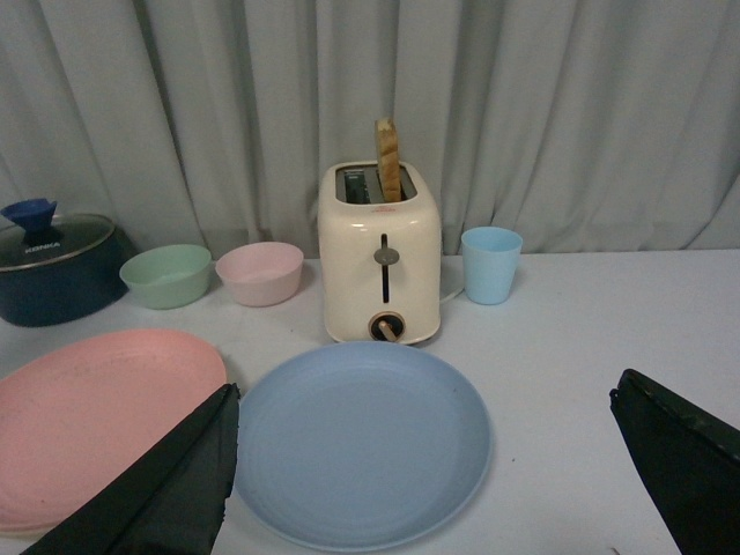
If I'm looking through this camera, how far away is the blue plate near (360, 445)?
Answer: 40.3 cm
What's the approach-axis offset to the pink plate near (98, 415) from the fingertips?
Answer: 24.0 cm
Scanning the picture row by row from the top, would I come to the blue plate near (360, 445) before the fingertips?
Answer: no
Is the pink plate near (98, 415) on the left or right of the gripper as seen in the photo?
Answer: left
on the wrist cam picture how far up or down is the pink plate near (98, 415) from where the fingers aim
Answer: 26.1 cm down
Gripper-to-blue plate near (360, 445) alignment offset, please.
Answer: 1.8 cm left, 25.6 cm down
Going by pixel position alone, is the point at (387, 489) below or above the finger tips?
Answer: below
